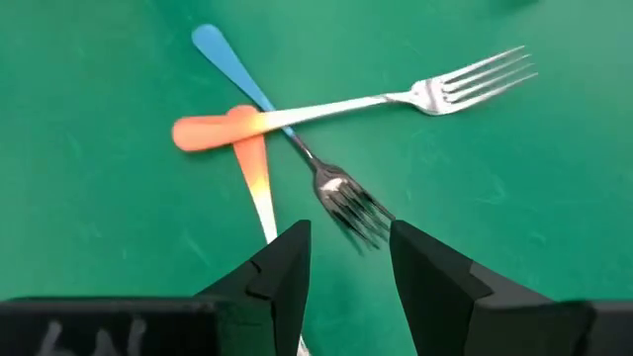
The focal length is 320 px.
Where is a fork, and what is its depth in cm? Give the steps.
Location: (447, 93)
Edges: (177, 145), (527, 71)
Size in the image = sqrt((527 - 177)**2 + (145 - 71)**2) = 358 px
Actual size ~ 22.6 cm
Distance from the camera = focal length * actual size / size in the image = 320 * 22.6 / 358 = 20.2 cm
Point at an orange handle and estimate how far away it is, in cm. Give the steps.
Location: (201, 133)
Edges: (173, 138), (262, 119)
Size in the image = sqrt((262 - 173)**2 + (138 - 119)**2) = 91 px
Actual size ~ 5.1 cm
Distance from the camera = focal length * actual size / size in the image = 320 * 5.1 / 91 = 17.9 cm
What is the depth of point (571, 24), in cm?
22.5
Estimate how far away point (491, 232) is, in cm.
17.9
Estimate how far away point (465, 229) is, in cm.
17.9
